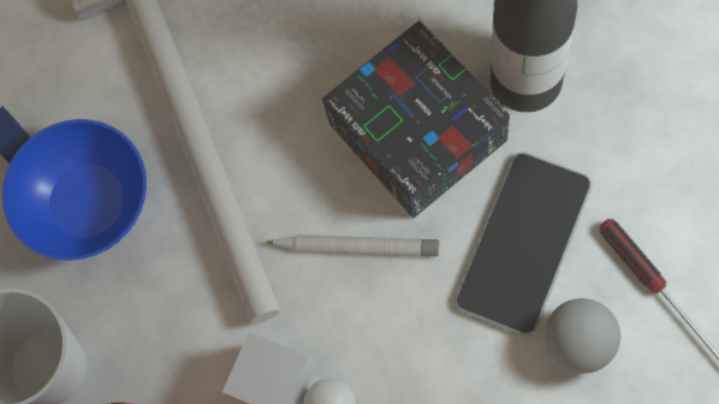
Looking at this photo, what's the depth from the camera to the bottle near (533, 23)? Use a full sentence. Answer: Relative to the camera, the bottle near (533, 23) sits at a depth of 86.5 centimeters.
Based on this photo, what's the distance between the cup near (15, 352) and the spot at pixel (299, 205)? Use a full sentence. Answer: The estimated distance from the spot at pixel (299, 205) to the cup near (15, 352) is 25.8 centimeters.
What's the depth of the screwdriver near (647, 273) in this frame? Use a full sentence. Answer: From the viewpoint of this photo, the screwdriver near (647, 273) is 95.0 centimeters away.
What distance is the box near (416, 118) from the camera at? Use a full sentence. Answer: The camera depth at the box near (416, 118) is 95.4 centimeters.
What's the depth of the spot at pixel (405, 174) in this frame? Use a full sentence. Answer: Measured from the camera, the spot at pixel (405, 174) is 94.2 centimeters away.
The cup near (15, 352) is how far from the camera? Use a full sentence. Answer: The range from the camera to the cup near (15, 352) is 98.4 centimeters.
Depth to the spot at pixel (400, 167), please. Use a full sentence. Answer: By my estimate, the spot at pixel (400, 167) is 94.4 centimeters from the camera.
